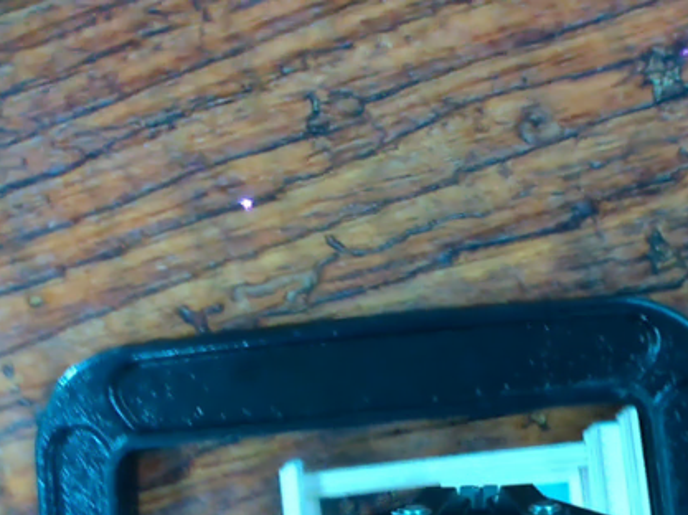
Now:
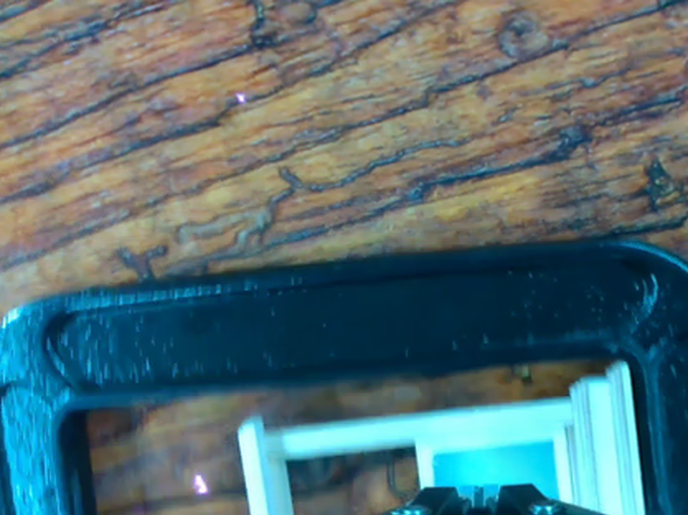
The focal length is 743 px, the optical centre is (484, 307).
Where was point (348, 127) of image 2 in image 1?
[388, 202]
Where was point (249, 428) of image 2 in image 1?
[290, 468]
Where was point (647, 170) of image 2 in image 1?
[648, 239]
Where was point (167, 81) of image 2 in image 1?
[232, 162]
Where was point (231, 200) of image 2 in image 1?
[283, 264]
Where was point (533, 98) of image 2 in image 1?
[548, 177]
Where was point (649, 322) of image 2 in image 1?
[653, 370]
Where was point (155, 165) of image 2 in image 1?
[217, 233]
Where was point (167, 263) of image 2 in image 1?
[222, 319]
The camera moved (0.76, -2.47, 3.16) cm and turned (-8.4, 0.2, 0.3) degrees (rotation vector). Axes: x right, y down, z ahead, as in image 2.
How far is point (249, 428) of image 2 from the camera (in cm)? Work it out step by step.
In image 1: (290, 468)
Lens distortion: small
With the camera's turn undone = (290, 468) rotated by (8.4, -0.2, -0.3) degrees = (292, 358)
Parallax in y = 358 - 428 = -70 px
Pixels from centre = 358 - 307 = 51 px
Depth = (focal length * move down - pixels from centre * move ahead) / parallax = (743 * (-2.47) - 51 * 3.16) / (-70) = (-1835.21 - 161.16) / (-70) = -1996.37 / (-70) = 28.5 cm
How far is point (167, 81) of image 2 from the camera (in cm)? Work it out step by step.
In image 1: (232, 162)
Lens distortion: small
With the camera's turn undone = (232, 162) rotated by (8.4, -0.2, -0.3) degrees = (218, 46)
Parallax in x = 218 - 167 = 51 px
Pixels from centre = 218 - 484 = -266 px
Depth = (focal length * move right - pixels from centre * move ahead) / parallax = (743 * 0.76 - (-266) * 3.16) / 51 = (564.68 - (-840.56)) / 51 = 1405.24 / 51 = 27.6 cm
